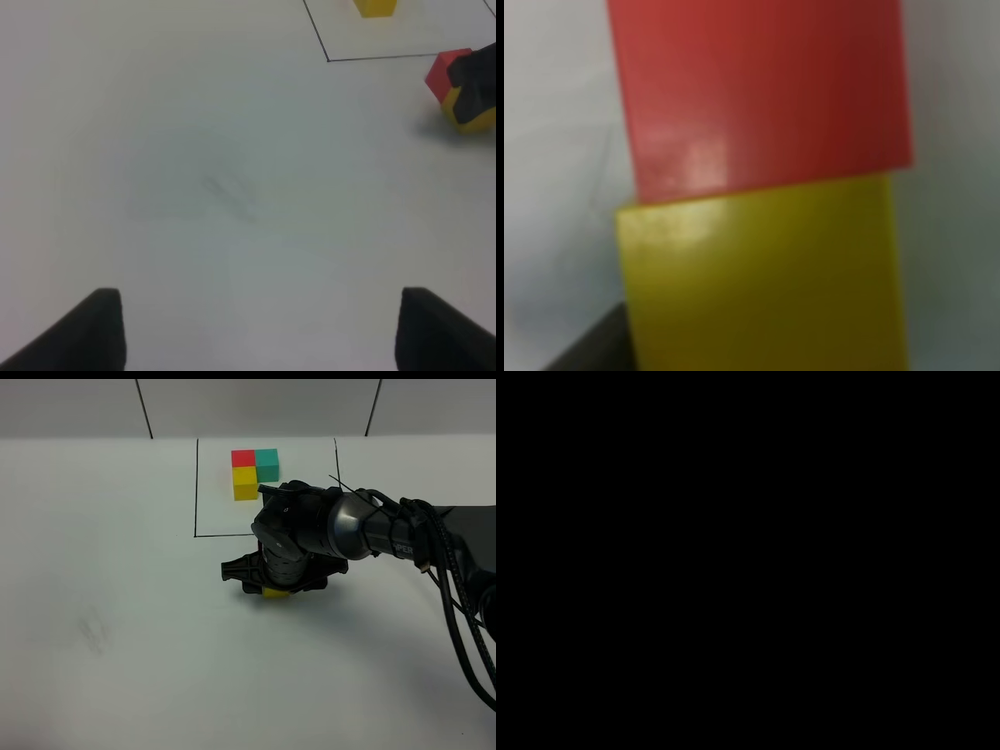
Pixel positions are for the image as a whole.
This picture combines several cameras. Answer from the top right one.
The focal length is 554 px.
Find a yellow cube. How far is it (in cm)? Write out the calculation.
Pixel: (763, 303)
Edge pixels: (630, 329), (903, 295)
Size in pixels = √((903 − 630)² + (329 − 295)²) = 275 px
Actual size ≈ 4.7 cm
Distance = focal length × actual size ÷ size in pixels = 554 × 4.7 ÷ 275 = 9.5 cm
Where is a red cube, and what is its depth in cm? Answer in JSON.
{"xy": [753, 47], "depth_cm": 9.0}
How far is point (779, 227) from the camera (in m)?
0.094
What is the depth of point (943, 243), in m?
0.138
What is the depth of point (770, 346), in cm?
9.5
